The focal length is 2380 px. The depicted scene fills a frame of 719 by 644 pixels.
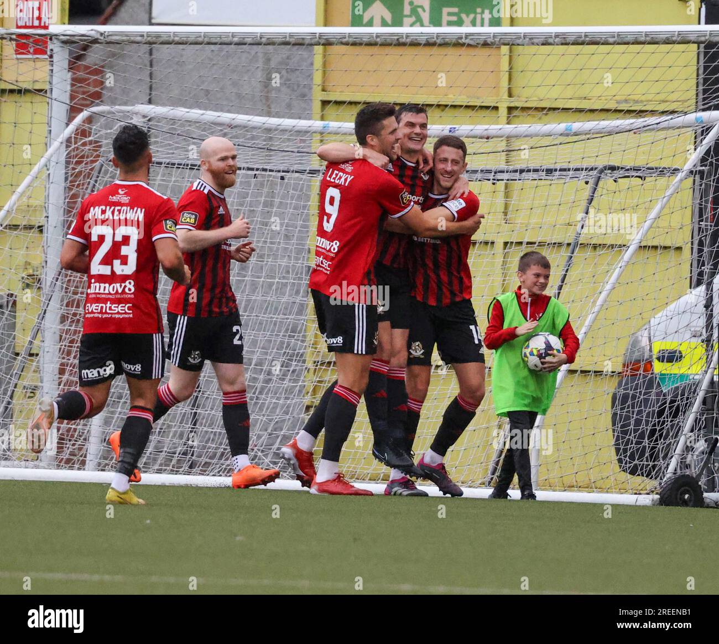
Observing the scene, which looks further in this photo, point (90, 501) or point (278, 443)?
point (278, 443)

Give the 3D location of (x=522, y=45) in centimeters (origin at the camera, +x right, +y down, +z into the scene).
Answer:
(104, -177, 1526)

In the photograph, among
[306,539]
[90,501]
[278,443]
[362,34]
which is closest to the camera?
[306,539]

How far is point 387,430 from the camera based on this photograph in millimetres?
13008

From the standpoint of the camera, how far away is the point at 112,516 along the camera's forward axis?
9.73 m

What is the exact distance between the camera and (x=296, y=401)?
18.8 m

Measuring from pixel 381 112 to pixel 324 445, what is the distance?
1.78m

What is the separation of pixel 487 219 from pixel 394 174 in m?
6.65

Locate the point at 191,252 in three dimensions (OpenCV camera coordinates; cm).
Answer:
(-89, -37, 1254)

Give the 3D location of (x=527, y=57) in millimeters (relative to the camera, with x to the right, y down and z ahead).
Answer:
(1566, -2460, 22125)

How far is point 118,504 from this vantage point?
10.7 meters

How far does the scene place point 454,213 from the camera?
12773 millimetres

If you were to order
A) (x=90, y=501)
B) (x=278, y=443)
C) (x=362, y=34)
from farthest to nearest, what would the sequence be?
1. (x=278, y=443)
2. (x=362, y=34)
3. (x=90, y=501)

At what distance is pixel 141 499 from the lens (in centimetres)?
1149

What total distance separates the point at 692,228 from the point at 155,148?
174 inches

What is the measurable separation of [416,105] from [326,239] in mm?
1360

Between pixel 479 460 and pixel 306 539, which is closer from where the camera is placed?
pixel 306 539

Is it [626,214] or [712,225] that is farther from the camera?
[626,214]

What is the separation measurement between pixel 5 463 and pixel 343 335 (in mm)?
5092

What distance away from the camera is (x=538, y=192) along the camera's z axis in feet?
65.6

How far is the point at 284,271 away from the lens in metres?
19.2

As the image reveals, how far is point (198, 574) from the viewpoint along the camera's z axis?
23.2 ft
